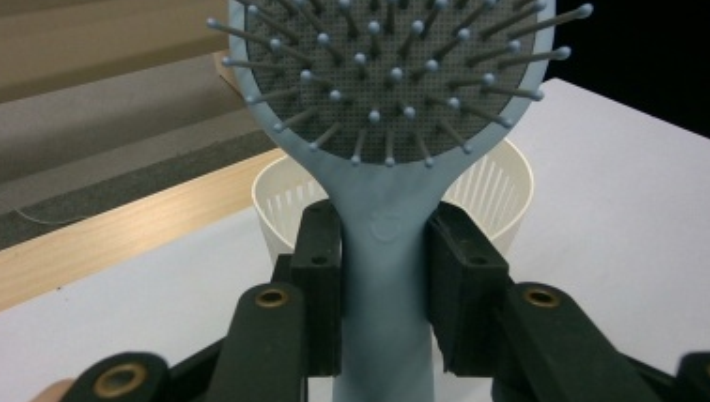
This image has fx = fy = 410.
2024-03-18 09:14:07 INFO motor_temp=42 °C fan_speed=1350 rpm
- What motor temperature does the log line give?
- 42 °C
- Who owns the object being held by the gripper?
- The photo can't show who owns it, so I can't tell.
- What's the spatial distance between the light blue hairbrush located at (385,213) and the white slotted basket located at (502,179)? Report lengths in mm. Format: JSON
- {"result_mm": 202}
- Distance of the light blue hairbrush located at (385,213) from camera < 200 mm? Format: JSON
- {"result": true}
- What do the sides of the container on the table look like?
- They have a row of narrow vertical slots.
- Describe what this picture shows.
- A dark gripper holds a light blue hairbrush upright in front of a cream-white slotted basket on a white surface.
